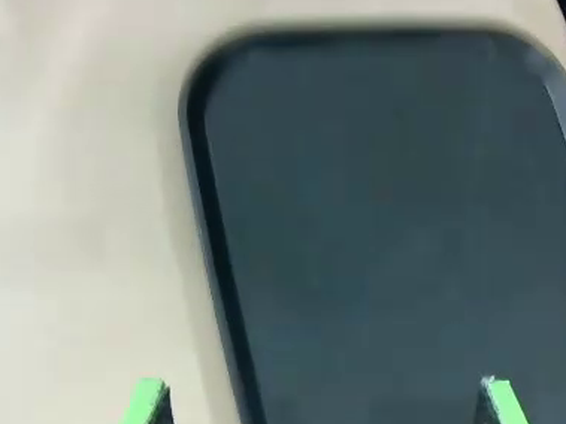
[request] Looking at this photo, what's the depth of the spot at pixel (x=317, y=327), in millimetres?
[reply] ~268 millimetres.
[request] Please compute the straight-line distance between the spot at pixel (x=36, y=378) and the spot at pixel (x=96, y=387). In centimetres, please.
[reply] ~3.1 centimetres.
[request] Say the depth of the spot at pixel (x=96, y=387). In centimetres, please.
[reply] ~24.4 centimetres.
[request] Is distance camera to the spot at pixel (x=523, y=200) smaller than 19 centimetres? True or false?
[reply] False.
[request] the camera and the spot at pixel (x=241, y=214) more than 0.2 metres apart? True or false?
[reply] True.
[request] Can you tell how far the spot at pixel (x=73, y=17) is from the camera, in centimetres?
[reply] ~29.3 centimetres.
